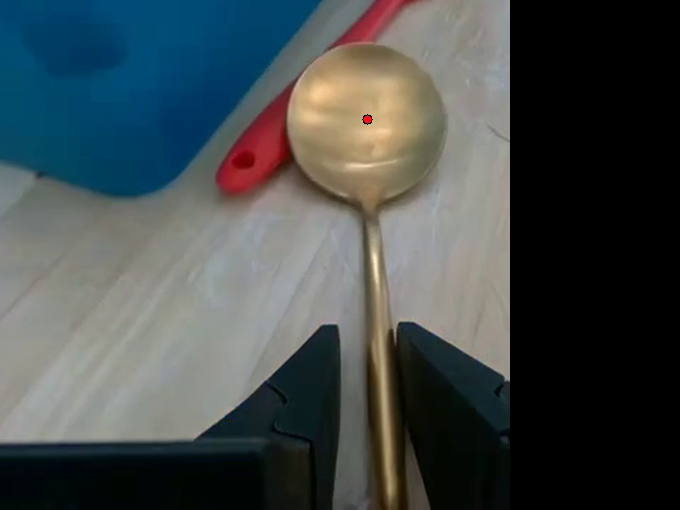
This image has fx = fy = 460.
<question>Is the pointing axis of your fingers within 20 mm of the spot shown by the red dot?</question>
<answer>No</answer>
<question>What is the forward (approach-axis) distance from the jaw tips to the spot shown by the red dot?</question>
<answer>49 mm</answer>
